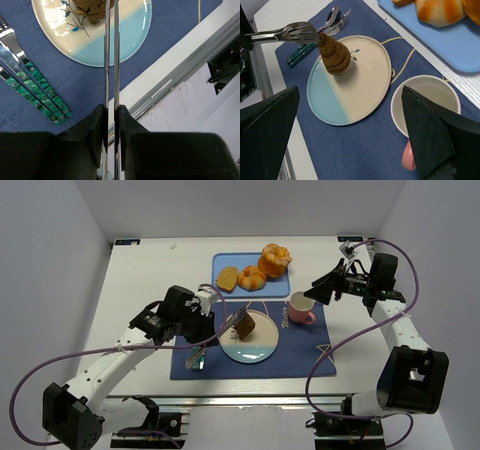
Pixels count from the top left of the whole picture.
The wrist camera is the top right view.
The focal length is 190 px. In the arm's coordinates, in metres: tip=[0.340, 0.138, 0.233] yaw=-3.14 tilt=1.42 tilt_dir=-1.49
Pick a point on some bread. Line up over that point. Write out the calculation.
Bread: at (333, 54)
Spot straight below the gripper: (393, 123)
Error right in the picture ≈ -0.112 m
Error up in the picture ≈ 0.147 m
Picture right, in the arm's axes = (cos(yaw), sin(yaw)) = (cos(-3.14), sin(-3.14)) = (-1.000, -0.002)
Picture up, in the arm's axes = (-sin(yaw), cos(yaw)) = (0.002, -1.000)
Move = error right * picture right + error up * picture up = -0.112 * (-1.000, -0.002) + 0.147 * (0.002, -1.000) = (0.112, -0.147) m
Goal = tip + move = (0.340, 0.138) + (0.112, -0.147) = (0.452, -0.009) m
Distance to move = sqrt(0.112^2 + (-0.147)^2) = 0.185 m
Lined up before moving (within 0.02 m)? 0.185 >= 0.02, so no
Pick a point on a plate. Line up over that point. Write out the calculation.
Plate: at (368, 78)
Spot straight below the gripper: (393, 123)
Error right in the picture ≈ -0.072 m
Error up in the picture ≈ 0.119 m
Picture right, in the arm's axes = (cos(yaw), sin(yaw)) = (cos(-3.14), sin(-3.14)) = (-1.000, -0.002)
Picture up, in the arm's axes = (-sin(yaw), cos(yaw)) = (0.002, -1.000)
Move = error right * picture right + error up * picture up = -0.072 * (-1.000, -0.002) + 0.119 * (0.002, -1.000) = (0.072, -0.119) m
Goal = tip + move = (0.340, 0.138) + (0.072, -0.119) = (0.412, 0.019) m
Distance to move = sqrt(0.072^2 + (-0.119)^2) = 0.139 m
Lined up before moving (within 0.02 m)? 0.139 >= 0.02, so no
